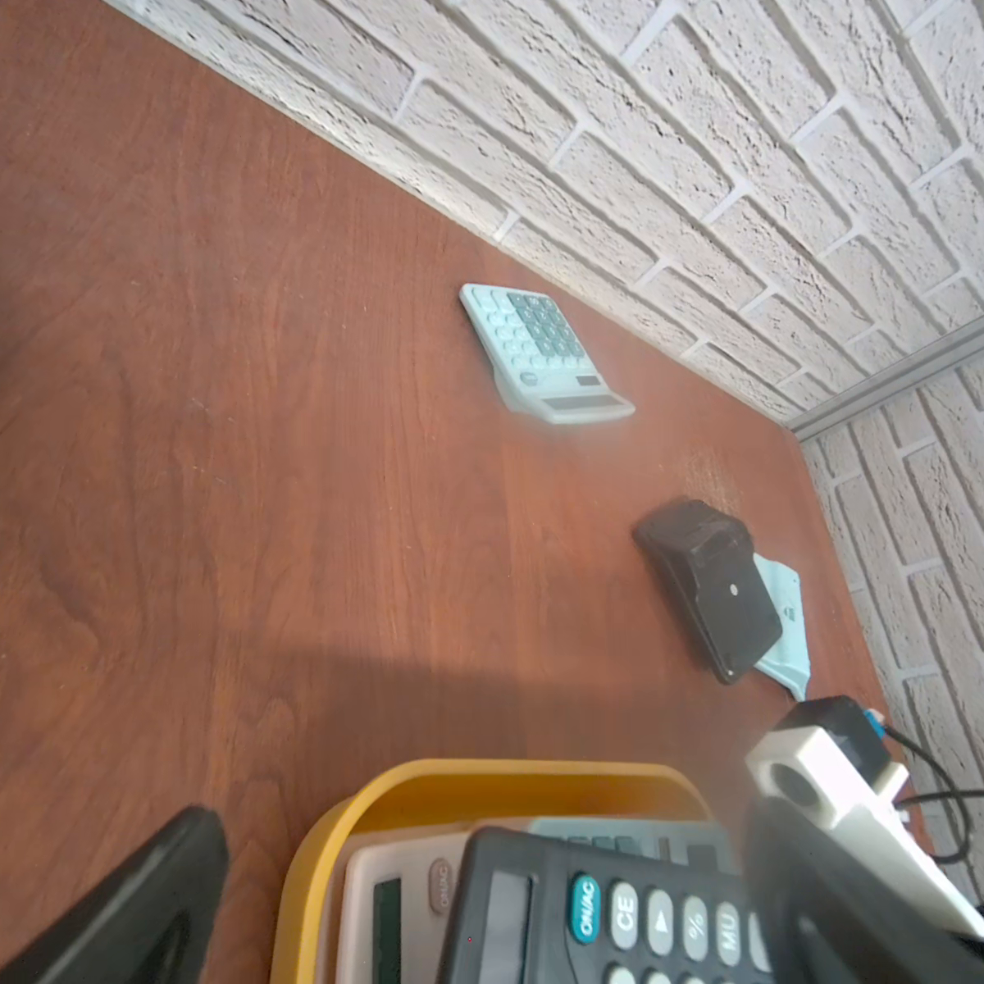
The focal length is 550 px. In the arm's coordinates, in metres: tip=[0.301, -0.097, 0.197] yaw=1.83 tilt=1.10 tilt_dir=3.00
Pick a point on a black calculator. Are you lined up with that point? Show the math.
Black calculator: at (563, 913)
Spot straight below the gripper: (208, 824)
Offset right in the picture ~ 0.086 m
Offset up in the picture ~ -0.025 m
Picture right, in the arm's axes = (cos(yaw), sin(yaw)) = (cos(1.83), sin(1.83)) = (-0.256, 0.967)
Picture up, in the arm's axes = (-sin(yaw), cos(yaw)) = (-0.967, -0.256)
Move = offset right * picture right + offset up * picture up = 0.086 * (-0.256, 0.967) + (-0.025) * (-0.967, -0.256) = (0.002, 0.090) m
Target = tip + move = (0.301, -0.097) + (0.002, 0.090) = (0.303, -0.007) m
Distance to move = sqrt(0.002**2 + 0.090**2) = 0.090 m
Lined up (within 0.02 m)? 0.090 >= 0.02, so no
